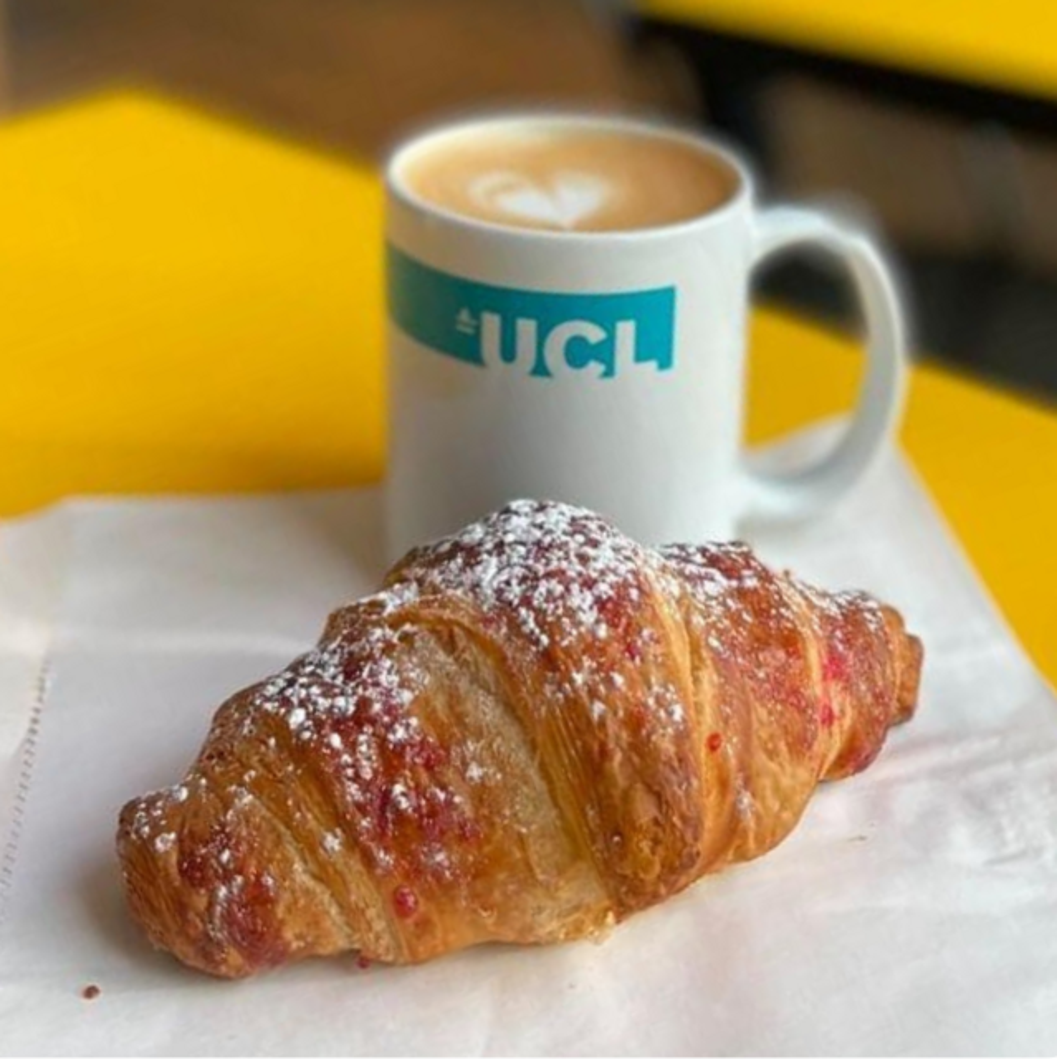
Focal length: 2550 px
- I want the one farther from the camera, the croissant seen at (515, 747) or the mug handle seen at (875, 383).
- The mug handle, by depth.
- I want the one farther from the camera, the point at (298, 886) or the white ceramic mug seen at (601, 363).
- The white ceramic mug seen at (601, 363), by depth.
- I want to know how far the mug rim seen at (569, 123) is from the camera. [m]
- 0.602 m from the camera.
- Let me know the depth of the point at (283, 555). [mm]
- The camera is 593 mm from the point at (283, 555).
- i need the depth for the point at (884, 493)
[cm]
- It's 62.1 cm away.
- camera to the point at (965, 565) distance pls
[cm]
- Its depth is about 59.0 cm.
